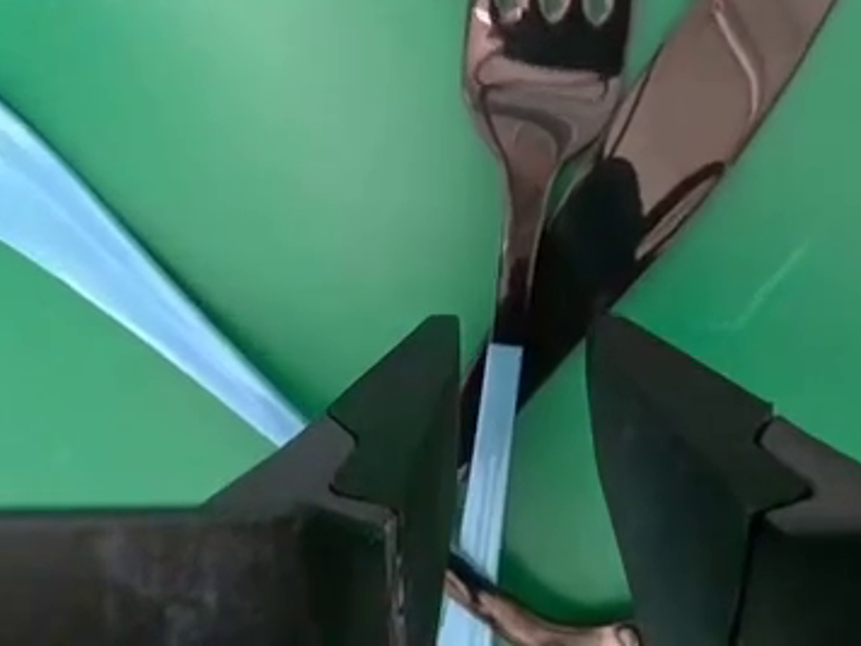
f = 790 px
Are the jaws located right of the metal knife at (724, 44) in this frame? Yes or no?
No.
where is the light blue plastic handle at (492, 448) relative to the metal knife at (724, 44) in camera left/right, up/down, forward/back terms? Roughly is fine.
Left: 0.03 m, down: 0.06 m, back: 0.00 m.
